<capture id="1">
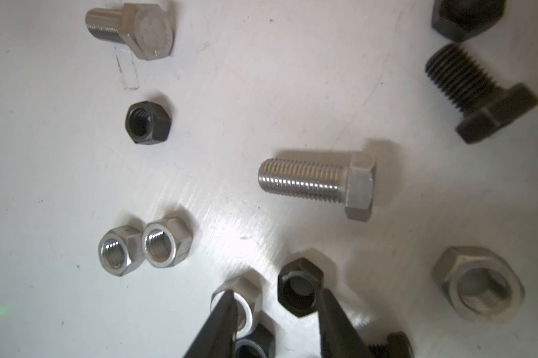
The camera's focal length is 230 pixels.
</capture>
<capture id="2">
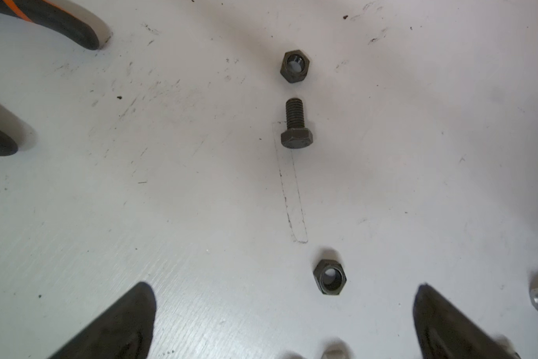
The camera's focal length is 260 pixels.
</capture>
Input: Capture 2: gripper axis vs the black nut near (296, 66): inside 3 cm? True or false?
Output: false
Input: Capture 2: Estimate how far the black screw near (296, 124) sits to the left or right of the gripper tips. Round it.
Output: 1 cm right
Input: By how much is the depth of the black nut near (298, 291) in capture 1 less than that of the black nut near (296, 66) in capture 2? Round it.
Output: 10 cm
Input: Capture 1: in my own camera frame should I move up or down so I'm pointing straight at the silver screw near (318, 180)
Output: up
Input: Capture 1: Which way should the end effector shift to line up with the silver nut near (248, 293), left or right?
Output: left
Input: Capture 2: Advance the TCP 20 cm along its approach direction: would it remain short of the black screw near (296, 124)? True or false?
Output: false
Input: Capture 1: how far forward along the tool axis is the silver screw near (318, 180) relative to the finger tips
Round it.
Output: 2 cm
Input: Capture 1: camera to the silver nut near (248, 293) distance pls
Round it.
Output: 12 cm
